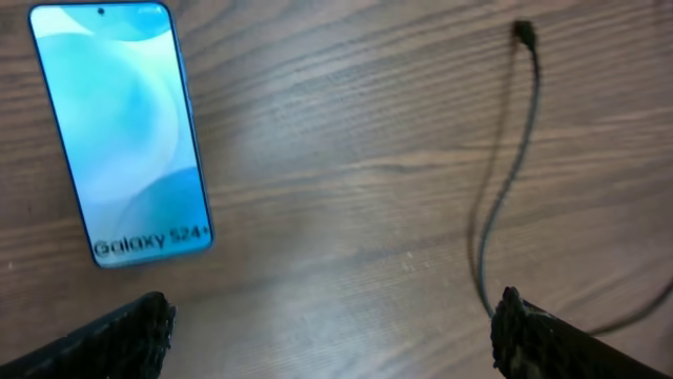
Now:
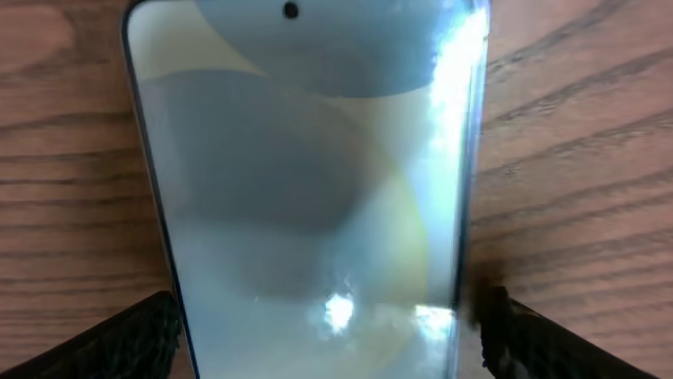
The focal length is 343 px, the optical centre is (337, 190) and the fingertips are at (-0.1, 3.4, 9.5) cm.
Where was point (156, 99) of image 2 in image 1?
[46, 47]
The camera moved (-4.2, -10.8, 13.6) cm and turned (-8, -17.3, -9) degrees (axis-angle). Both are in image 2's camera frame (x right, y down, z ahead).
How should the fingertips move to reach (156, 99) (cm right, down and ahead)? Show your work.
Same point in image 1: (46, 47)
Lens distortion: small
With the camera's turn undone = (46, 47) rotated by (8, 17.3, 9) degrees = (203, -15)
Parallax in y = -15 - 99 = -114 px
Pixels from centre = -15 - 190 = -205 px
Depth = (focal length * move down - pixels from centre * move ahead) / parallax = (343 * (-10.8) - (-205) * 13.6) / (-114) = (-3704.4 - (-2788)) / (-114) = -916.4 / (-114) = 8.0 cm
Right of the camera = (x - centre x) * depth / focal length = (156 - 337) * 8.0 / 343 = -4.2 cm
Down from the camera = (y - centre y) * depth / focal length = (99 - 190) * 8.0 / 343 = -2.1 cm
From the fingertips = (right, down, depth) - fingertips = (-4.2, -2.1, 8.0) - (-0.1, 3.4, 9.5) = (-4.1, -5.5, -1.5) cm
Would closing now pinch that exact spot? no
